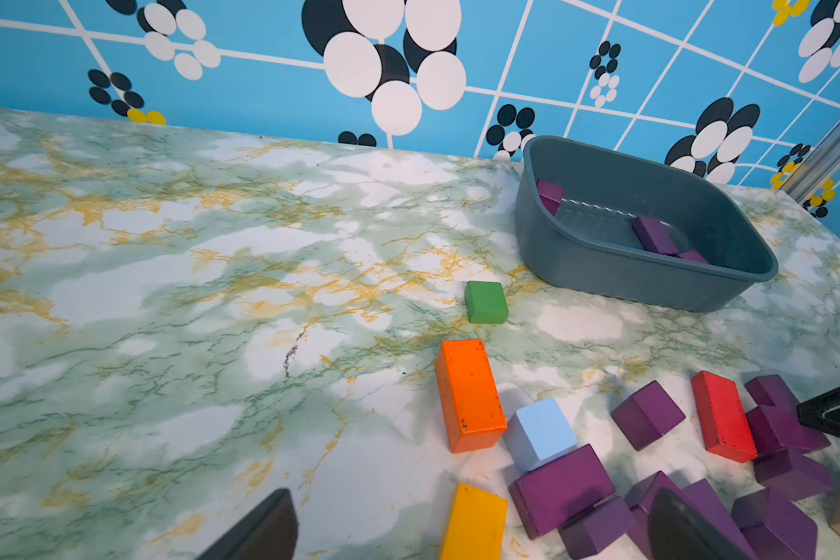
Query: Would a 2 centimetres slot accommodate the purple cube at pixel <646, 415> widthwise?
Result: nope
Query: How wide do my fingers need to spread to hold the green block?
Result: 3.3 centimetres
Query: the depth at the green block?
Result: 29.2 centimetres
